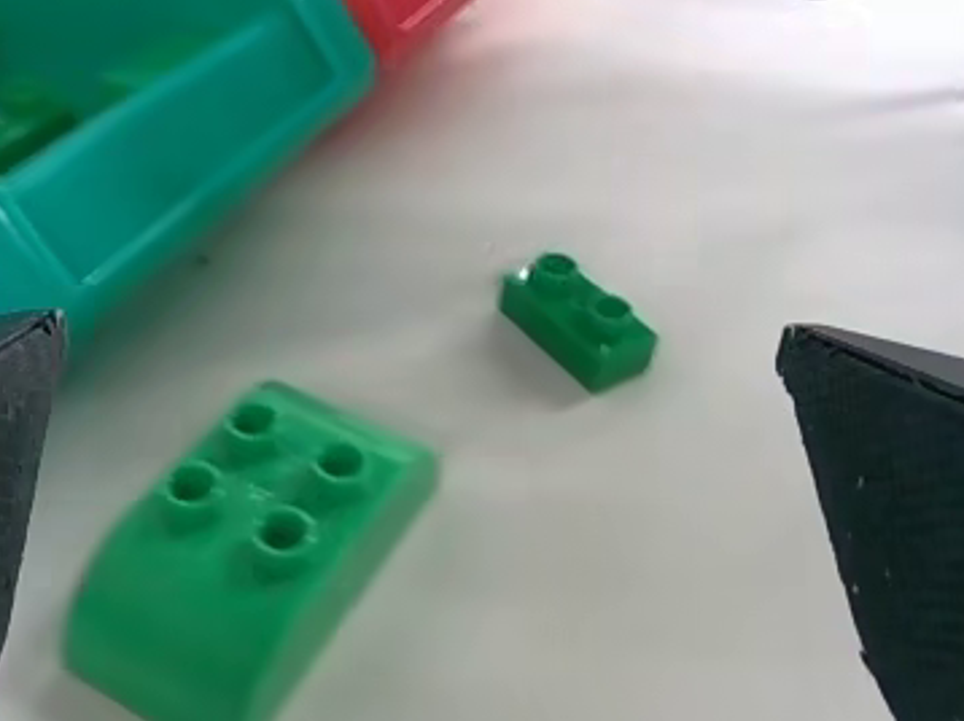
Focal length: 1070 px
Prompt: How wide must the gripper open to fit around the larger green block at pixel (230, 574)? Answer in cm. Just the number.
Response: 3.3

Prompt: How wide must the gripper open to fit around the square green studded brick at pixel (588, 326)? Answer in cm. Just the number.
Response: 1.7

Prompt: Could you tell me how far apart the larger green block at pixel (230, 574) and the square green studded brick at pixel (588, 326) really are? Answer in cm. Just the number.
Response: 9.3

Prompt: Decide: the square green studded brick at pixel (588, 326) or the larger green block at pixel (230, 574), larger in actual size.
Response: larger green block

